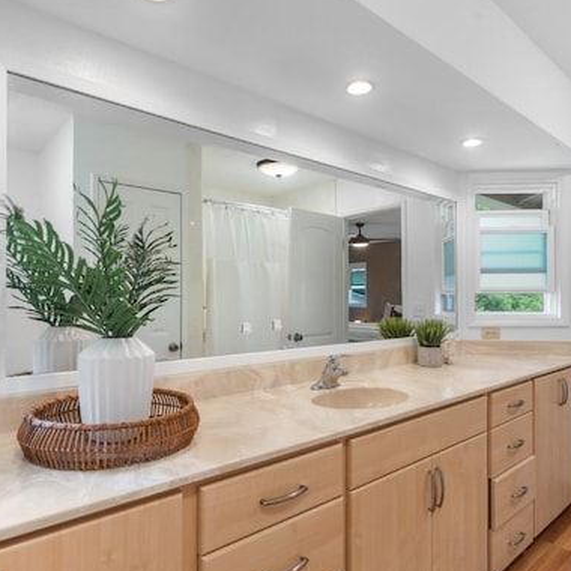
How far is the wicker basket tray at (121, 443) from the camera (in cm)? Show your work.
Endpoints: (16, 436), (198, 424)
Actual span ≈ 39.5 cm
Span in the image = √((198 − 16)² + (436 − 424)²) = 182 px
Focal length ≈ 430 px
Depth = focal length × actual span / span in the image = 430 × 39.5 / 182 = 93.3 cm
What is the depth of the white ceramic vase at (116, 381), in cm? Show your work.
Endpoints: (116, 337), (116, 424)
Actual span ≈ 20.1 cm
Span in the image = 424 − 337 = 87 px
Depth = focal length × actual span / span in the image = 430 × 20.1 / 87 = 99.3 cm
